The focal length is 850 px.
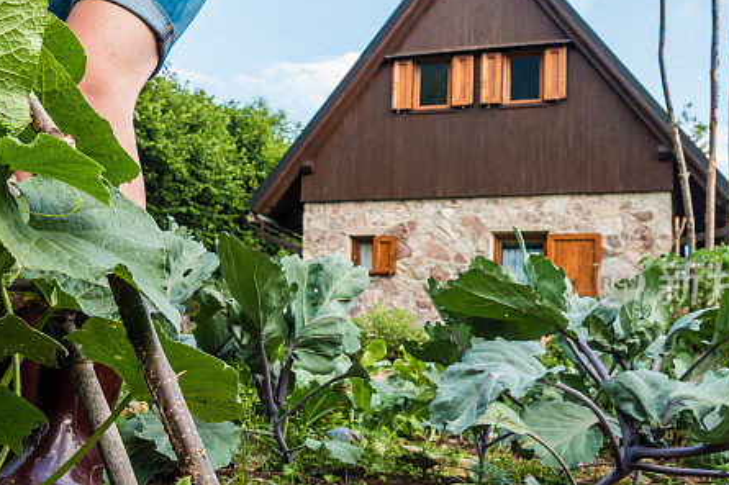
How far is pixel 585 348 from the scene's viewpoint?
212cm

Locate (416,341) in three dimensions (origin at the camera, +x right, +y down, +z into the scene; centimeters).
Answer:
(16, 31, 262)

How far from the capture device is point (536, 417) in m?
1.90

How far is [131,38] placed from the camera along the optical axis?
1.61 metres

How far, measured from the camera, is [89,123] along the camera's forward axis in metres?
0.88

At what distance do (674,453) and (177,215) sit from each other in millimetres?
15389

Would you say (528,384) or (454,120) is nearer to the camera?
(528,384)

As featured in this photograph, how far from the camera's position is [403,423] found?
2.97 m

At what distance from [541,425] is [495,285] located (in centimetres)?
33

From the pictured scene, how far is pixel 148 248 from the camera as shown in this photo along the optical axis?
31.9 inches

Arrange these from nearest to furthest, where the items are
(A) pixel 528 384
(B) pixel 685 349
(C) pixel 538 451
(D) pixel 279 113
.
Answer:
(A) pixel 528 384 → (C) pixel 538 451 → (B) pixel 685 349 → (D) pixel 279 113

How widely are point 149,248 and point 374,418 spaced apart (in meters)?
1.93

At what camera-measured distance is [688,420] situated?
6.45ft

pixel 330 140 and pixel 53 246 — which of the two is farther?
pixel 330 140

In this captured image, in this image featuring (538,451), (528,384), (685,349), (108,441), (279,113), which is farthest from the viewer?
(279,113)

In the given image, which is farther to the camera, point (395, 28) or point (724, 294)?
point (395, 28)

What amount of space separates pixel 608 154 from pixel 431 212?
2.83 m

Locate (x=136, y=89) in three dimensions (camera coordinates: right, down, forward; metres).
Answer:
(-0.45, -0.30, 1.67)

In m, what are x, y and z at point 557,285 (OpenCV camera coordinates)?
(0.45, 0.10, 2.01)

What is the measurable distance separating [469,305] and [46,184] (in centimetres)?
138

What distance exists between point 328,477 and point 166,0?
4.24 ft

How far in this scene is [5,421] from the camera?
3.81 feet

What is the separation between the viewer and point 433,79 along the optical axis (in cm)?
1427
